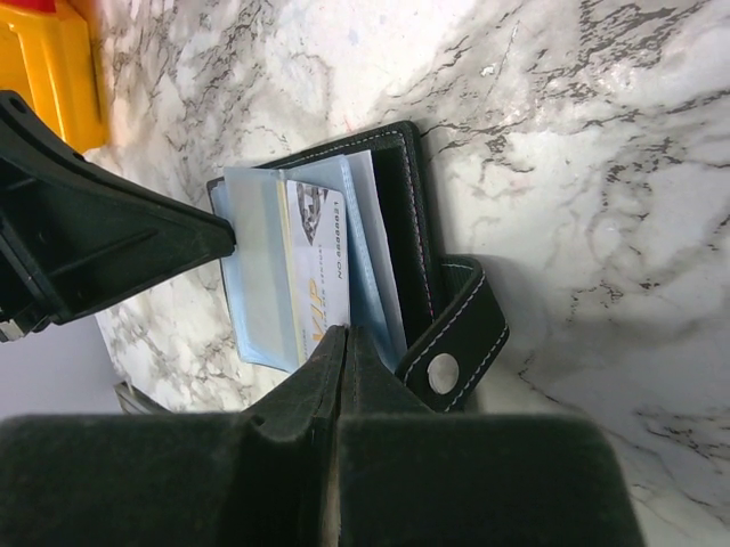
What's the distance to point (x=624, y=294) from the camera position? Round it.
10 centimeters
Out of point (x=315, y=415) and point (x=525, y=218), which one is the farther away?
point (x=525, y=218)
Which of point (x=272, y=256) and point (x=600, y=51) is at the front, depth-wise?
point (x=600, y=51)
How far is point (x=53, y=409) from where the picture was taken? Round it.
71 centimeters
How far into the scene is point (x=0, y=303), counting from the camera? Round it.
19 centimeters
